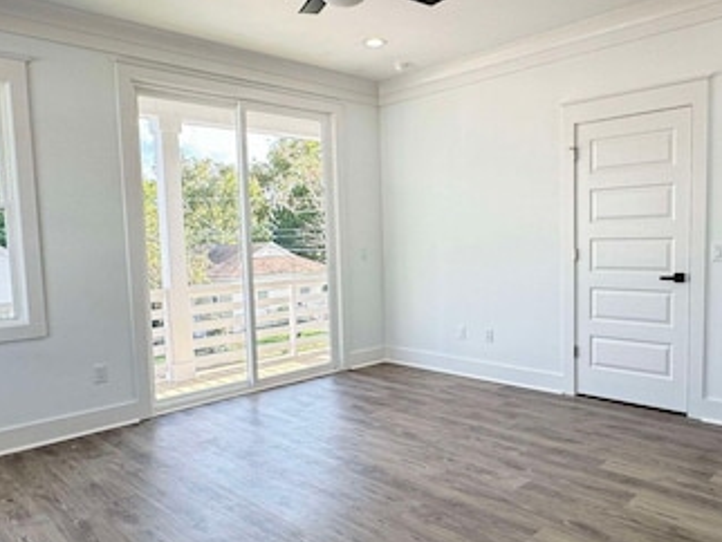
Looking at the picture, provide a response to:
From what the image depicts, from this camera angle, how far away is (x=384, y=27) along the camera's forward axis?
4.25m

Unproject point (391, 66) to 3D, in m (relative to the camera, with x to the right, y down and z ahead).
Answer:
(0.30, -1.81, 5.23)

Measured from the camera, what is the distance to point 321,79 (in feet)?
17.7

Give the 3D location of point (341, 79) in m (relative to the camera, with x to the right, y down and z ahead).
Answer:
(-0.14, -1.78, 5.54)

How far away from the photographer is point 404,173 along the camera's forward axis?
5.70m

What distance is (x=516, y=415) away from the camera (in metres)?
4.04

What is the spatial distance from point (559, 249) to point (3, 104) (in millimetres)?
3903

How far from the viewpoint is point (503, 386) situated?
4.86 metres

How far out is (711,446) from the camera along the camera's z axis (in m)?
3.25

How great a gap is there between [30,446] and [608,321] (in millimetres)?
4012

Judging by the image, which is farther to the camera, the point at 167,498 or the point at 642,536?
the point at 167,498

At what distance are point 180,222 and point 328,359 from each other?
181cm

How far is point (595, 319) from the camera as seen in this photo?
430 cm

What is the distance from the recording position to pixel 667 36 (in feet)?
12.4

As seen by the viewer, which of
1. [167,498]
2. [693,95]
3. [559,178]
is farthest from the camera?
[559,178]

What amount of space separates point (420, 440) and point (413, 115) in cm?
319

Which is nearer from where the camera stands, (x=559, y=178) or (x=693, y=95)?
(x=693, y=95)

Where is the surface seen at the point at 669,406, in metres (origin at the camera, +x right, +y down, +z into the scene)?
(2.15, 0.94, 3.88)

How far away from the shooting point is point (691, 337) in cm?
372

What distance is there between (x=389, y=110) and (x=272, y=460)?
3.65 meters

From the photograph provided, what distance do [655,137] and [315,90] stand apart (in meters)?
2.92

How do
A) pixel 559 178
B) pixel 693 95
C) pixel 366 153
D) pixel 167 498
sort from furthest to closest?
pixel 366 153 > pixel 559 178 > pixel 693 95 > pixel 167 498

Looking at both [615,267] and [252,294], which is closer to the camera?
[615,267]
